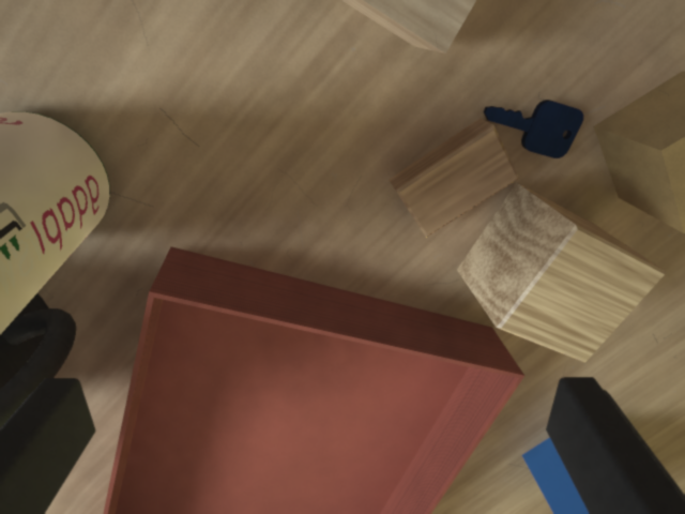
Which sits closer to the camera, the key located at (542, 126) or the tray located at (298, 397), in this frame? The closer one is the key.
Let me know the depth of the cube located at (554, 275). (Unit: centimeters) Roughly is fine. It's about 18 centimeters away.
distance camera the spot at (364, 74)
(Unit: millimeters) About 180 millimeters.
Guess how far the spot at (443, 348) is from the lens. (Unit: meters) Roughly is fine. I'd estimate 0.21 meters.
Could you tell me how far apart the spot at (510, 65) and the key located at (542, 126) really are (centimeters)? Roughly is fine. Roughly 3 centimeters.
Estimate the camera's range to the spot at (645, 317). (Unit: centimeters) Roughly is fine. Approximately 26 centimeters.
